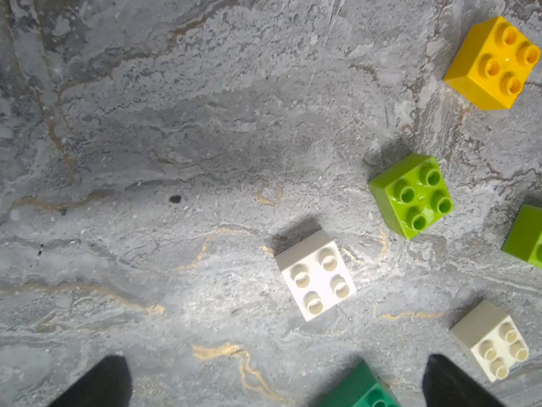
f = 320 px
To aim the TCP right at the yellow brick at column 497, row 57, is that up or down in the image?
Up
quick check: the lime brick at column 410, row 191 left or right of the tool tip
Right
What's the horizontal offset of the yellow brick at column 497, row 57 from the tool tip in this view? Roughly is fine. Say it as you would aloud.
Eleven centimetres right
